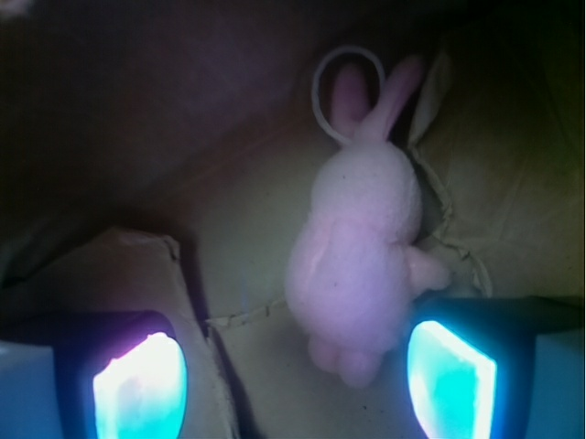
<question>Judging by depth only, is the pink bunny seen at (x=362, y=251) nearer to the viewer than the surface at (x=125, y=271)? Answer yes or no.</question>
<answer>Yes.</answer>
